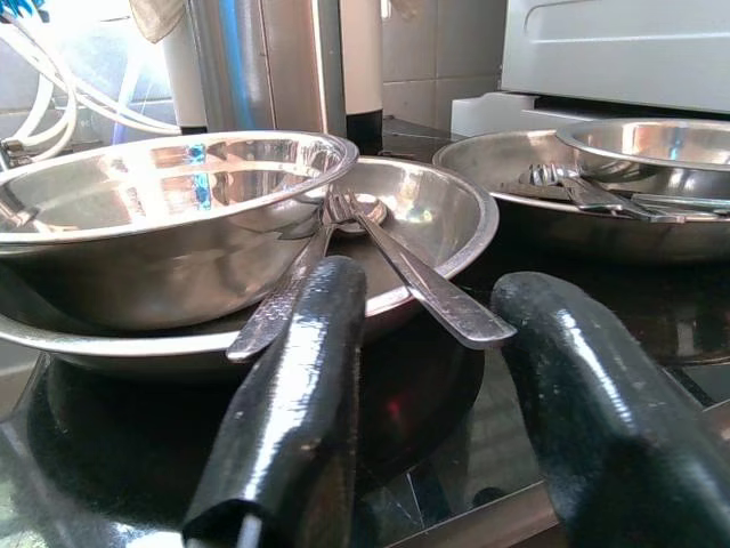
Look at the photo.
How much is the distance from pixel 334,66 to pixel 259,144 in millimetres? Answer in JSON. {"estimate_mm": 145}
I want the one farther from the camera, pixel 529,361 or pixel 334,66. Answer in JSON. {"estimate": "pixel 334,66"}
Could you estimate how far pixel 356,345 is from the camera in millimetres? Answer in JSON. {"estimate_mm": 70}
